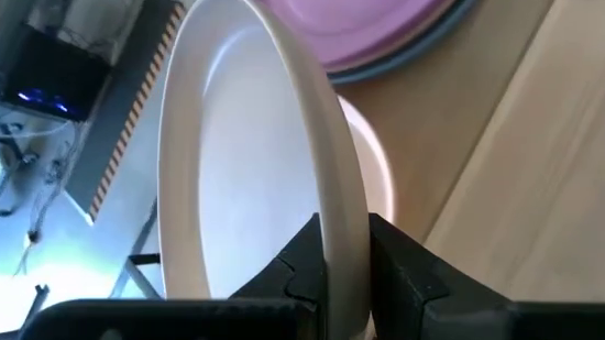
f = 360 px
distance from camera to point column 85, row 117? 258.2 centimetres.
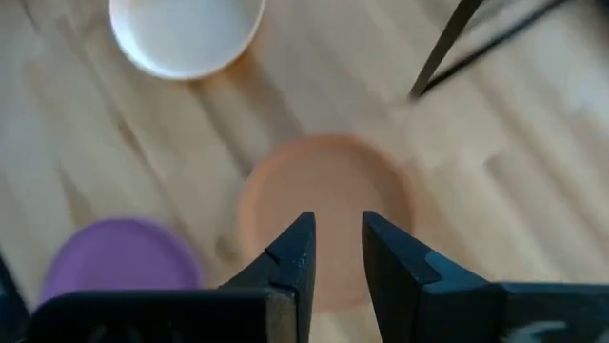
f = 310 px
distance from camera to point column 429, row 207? 32.8 centimetres.
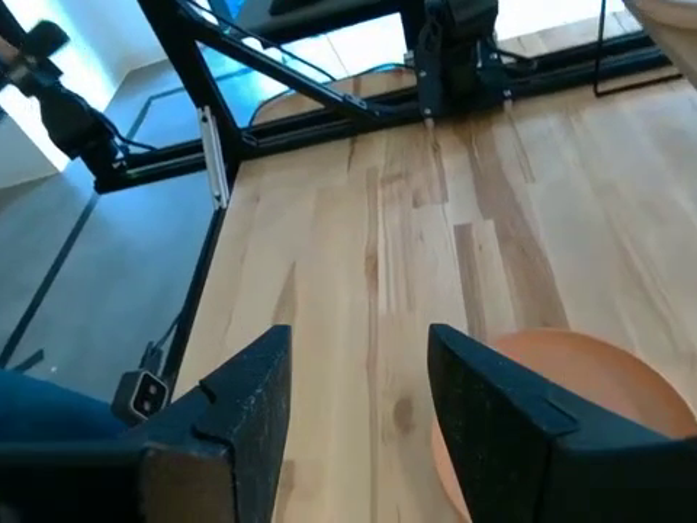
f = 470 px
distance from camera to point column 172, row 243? 211.9 centimetres.
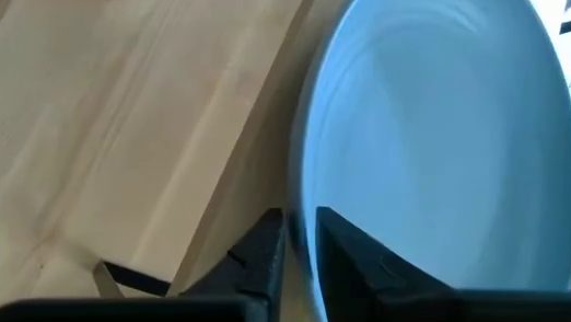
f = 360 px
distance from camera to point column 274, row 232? 8.6 centimetres.
